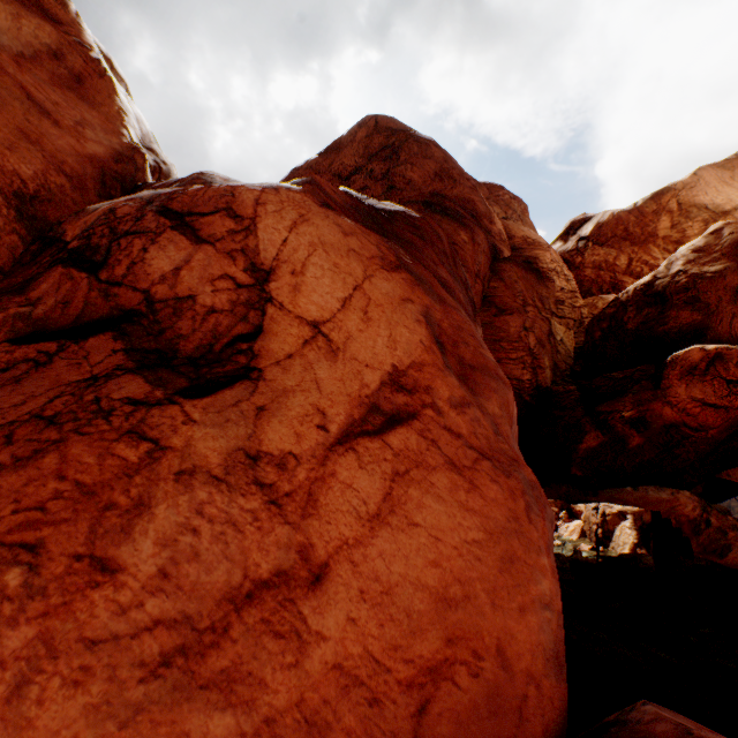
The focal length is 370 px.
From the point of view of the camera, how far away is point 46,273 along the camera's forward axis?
834 cm

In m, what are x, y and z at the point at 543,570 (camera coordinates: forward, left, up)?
(7.96, -3.77, -4.34)

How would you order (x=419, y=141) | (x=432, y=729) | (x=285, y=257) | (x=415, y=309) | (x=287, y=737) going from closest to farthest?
(x=287, y=737) < (x=432, y=729) < (x=285, y=257) < (x=415, y=309) < (x=419, y=141)

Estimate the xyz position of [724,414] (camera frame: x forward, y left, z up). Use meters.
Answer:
(15.85, -15.28, -1.96)

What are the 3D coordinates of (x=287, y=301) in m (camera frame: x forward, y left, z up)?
(8.02, 1.77, 1.47)

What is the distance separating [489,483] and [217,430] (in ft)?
18.2

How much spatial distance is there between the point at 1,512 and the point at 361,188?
26192mm

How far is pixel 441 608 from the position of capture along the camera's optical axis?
6172 millimetres

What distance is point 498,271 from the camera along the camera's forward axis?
23.8 metres

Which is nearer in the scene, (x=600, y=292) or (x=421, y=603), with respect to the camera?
(x=421, y=603)

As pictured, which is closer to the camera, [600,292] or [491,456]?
[491,456]

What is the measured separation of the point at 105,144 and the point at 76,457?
475 inches

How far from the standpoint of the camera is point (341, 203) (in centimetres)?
1123

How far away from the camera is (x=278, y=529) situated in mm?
5449

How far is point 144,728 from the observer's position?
409 centimetres

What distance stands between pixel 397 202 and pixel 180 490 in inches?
844

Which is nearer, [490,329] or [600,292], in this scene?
[490,329]

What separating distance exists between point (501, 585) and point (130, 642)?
5.92 meters

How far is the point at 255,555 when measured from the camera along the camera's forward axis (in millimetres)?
5184

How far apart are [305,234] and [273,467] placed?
18.3 feet

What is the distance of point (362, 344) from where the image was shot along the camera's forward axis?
319 inches

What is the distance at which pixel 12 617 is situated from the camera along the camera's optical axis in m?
4.03

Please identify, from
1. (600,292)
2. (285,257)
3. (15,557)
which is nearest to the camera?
(15,557)
